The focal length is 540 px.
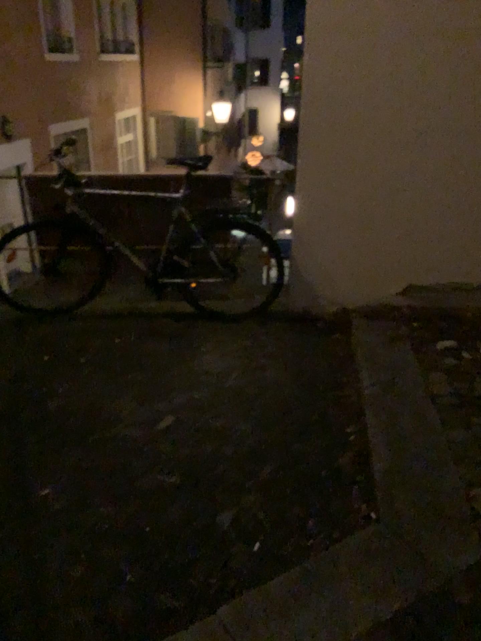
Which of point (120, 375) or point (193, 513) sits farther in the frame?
point (120, 375)

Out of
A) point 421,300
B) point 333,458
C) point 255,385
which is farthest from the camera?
point 421,300

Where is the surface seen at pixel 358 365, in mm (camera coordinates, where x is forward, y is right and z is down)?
(2928, 646, 283)

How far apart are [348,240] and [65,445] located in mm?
1998

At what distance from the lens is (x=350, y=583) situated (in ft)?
5.26

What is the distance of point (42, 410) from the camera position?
2604 millimetres

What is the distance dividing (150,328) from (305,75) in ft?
5.73

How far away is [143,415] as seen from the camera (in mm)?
2572

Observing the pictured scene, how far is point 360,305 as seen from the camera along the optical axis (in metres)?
3.45

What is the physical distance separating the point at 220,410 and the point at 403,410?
0.85m

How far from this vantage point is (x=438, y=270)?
10.8 ft

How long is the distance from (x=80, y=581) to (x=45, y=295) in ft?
7.30

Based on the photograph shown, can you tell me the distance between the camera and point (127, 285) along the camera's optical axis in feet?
12.0

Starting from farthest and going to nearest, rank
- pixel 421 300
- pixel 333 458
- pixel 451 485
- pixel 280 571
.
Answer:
pixel 421 300 > pixel 333 458 > pixel 451 485 > pixel 280 571

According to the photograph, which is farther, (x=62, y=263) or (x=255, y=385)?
(x=62, y=263)

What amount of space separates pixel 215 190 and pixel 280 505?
6.68ft

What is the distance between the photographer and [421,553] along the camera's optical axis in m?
1.69

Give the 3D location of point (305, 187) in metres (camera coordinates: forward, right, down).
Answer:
(3.19, 0.39, -0.75)

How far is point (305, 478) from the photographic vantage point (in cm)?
218

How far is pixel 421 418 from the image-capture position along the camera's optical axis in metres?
2.36

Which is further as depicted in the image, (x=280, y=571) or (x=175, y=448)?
(x=175, y=448)

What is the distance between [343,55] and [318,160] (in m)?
0.56

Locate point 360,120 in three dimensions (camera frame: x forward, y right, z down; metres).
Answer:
(3.00, 0.68, -1.08)
